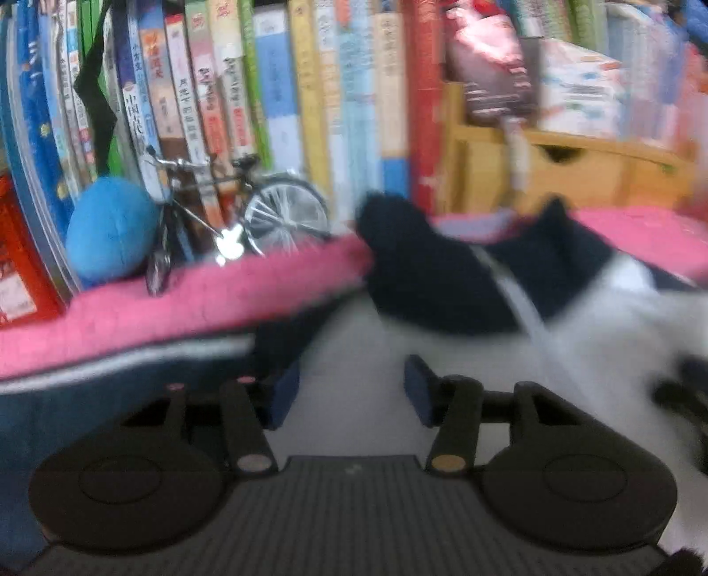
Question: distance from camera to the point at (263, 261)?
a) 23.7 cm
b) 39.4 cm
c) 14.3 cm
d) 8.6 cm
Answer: a

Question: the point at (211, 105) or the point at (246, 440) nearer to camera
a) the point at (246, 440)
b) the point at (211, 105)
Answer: a

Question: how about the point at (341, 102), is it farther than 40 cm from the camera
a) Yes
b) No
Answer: b

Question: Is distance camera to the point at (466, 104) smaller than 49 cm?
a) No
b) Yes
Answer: b

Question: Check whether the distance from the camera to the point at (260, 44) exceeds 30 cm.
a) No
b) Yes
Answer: a

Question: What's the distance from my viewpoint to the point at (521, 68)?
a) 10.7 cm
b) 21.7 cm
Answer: b

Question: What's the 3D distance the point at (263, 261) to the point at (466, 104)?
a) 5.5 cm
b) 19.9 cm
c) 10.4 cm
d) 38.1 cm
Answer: b

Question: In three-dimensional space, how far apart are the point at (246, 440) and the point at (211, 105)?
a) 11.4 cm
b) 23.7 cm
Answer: b

